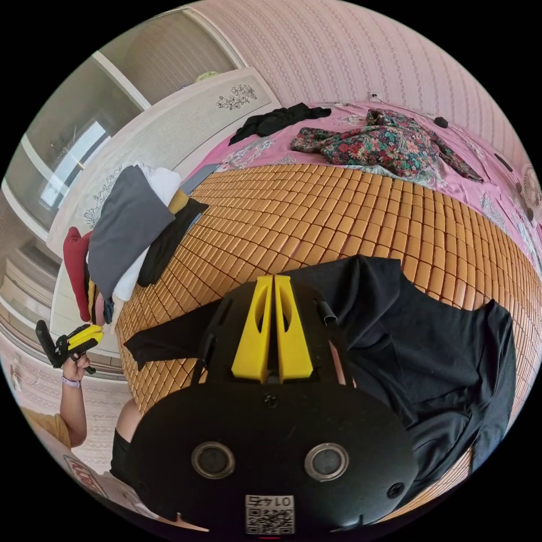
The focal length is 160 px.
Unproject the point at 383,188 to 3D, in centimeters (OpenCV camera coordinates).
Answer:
(22.4, -17.3, 23.8)

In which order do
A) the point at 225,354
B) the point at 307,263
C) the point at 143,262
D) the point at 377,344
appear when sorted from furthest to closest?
the point at 143,262 > the point at 307,263 > the point at 377,344 > the point at 225,354

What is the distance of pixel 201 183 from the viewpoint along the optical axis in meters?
0.583

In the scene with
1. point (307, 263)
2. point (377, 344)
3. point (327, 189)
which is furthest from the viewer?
point (327, 189)

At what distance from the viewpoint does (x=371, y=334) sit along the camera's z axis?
149 millimetres

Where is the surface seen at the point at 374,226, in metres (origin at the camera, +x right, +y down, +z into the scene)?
(0.166, -0.080, 0.215)

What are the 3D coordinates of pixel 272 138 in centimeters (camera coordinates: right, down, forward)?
(0.8, -62.6, 55.8)

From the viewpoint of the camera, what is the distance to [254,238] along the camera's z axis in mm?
295

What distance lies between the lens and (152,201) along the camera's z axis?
27.5 centimetres

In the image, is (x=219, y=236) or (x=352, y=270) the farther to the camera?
(x=219, y=236)

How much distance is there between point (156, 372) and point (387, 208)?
1.894 feet

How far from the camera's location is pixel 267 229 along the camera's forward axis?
0.294 metres

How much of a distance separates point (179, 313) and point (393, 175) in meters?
0.553

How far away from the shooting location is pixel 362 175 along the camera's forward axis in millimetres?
274

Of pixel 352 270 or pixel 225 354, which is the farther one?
pixel 352 270

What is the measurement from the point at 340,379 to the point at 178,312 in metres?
0.336

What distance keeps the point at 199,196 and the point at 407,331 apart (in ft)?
2.244

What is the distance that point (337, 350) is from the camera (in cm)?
6.4

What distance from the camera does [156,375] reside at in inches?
9.99

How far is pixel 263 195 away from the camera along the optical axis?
1.152 ft

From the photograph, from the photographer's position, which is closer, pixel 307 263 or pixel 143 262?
pixel 307 263

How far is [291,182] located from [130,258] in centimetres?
42.7

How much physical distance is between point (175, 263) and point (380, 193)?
512 mm
